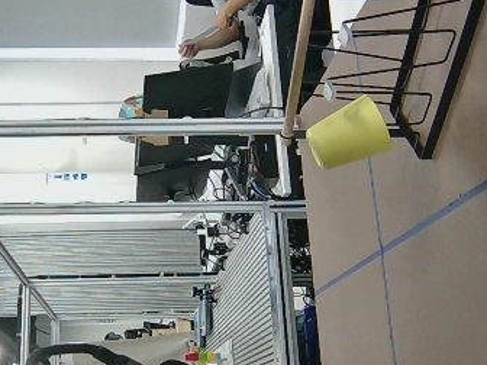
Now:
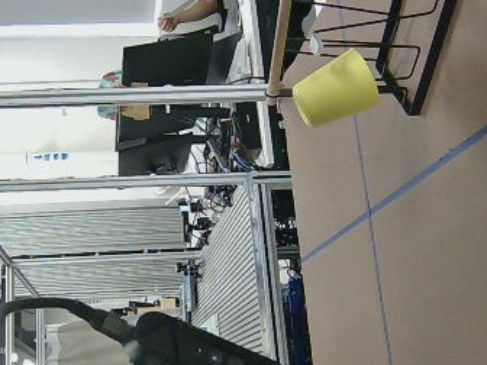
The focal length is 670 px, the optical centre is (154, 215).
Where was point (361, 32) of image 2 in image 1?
[374, 79]
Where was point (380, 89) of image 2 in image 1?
[392, 132]
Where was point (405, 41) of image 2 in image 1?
[417, 88]
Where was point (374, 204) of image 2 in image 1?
[386, 243]
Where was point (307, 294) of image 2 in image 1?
[320, 328]
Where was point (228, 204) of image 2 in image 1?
[244, 232]
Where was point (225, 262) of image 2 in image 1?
[240, 289]
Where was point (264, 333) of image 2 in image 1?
[277, 363]
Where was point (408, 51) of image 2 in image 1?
[420, 98]
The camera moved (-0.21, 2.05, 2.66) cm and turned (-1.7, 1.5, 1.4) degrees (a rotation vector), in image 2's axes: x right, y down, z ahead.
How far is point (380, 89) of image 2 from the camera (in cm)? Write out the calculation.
Match in image 1: (392, 132)
Lens distortion: small
Without the rotation = (392, 132) rotated by (1.7, -1.5, -1.4) degrees = (371, 107)
Parallax in y = 107 - 89 = 18 px
Pixels from centre = 107 - 215 = -108 px
Depth = (focal length × move down - pixels from centre × move ahead) / parallax = (670 × 2.05 - (-108) × 2.66) / 18 = (1373.5 - (-287.28)) / 18 = 1660.78 / 18 = 92.3 cm
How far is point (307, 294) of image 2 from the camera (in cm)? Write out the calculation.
Match in image 1: (320, 328)
Lens distortion: small
Without the rotation = (320, 328) rotated by (1.7, -1.5, -1.4) degrees = (303, 303)
Parallax in y = 303 - 294 = 9 px, too small to triangulate
Depth ≈ 138.8 cm
